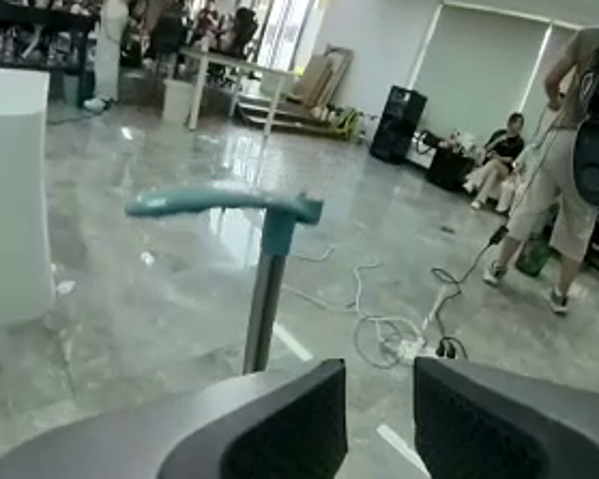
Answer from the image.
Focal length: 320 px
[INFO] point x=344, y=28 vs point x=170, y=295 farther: Point x=344, y=28.
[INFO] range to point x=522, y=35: 3.13 m.
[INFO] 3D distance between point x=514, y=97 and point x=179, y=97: 4.12 m.
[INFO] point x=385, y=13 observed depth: 4.51 m.
